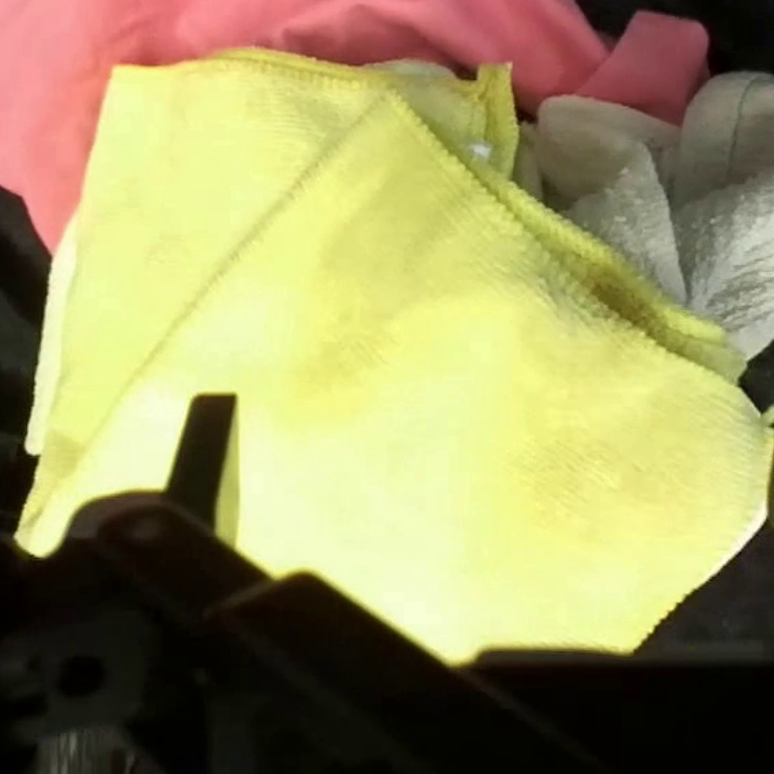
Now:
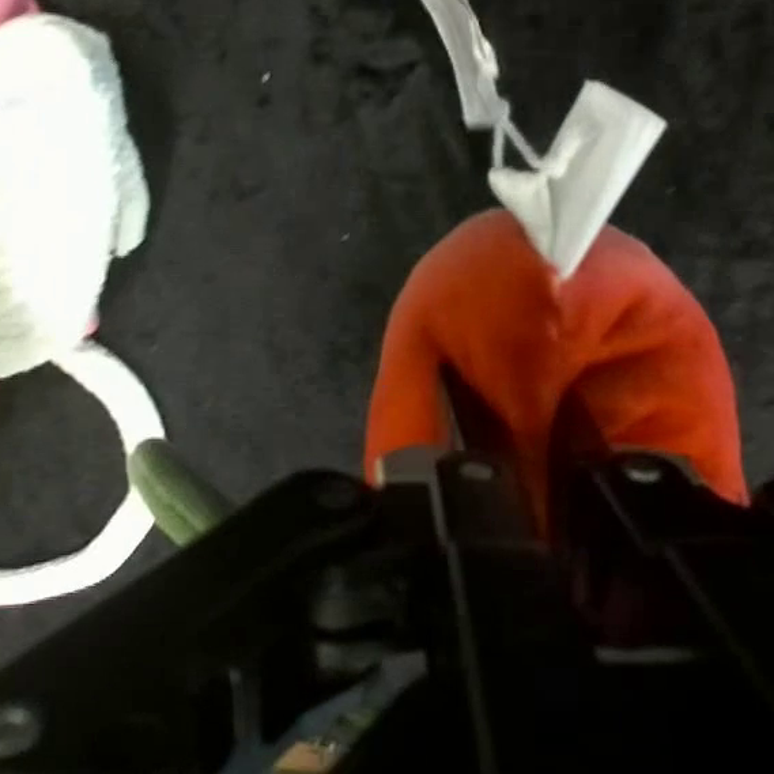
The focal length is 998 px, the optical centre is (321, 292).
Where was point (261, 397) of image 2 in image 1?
out of view
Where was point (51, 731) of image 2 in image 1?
on the gripper
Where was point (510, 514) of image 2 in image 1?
on the gripper
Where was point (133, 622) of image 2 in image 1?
on the gripper
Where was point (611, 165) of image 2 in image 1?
out of view
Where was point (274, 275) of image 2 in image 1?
out of view
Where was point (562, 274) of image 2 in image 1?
out of view
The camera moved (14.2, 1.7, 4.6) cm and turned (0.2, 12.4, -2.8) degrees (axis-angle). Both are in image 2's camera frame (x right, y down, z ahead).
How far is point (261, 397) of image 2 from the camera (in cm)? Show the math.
Same point in image 1: out of view, so can't triangulate
Depth ≈ 35.5 cm
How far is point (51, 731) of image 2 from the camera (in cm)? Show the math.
Same point in image 1: it moves with the camera, so can't triangulate
Depth ≈ 8.3 cm
